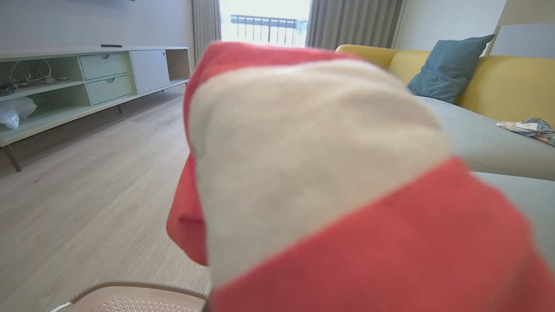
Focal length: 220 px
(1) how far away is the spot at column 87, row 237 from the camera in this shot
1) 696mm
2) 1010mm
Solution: 1)
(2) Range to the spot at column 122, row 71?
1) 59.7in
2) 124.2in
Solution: 1)
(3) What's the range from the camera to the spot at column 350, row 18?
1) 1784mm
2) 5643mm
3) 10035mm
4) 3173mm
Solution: 4)
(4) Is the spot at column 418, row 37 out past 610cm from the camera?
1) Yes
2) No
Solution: 2)
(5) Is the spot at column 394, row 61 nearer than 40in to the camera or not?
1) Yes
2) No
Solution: 2)
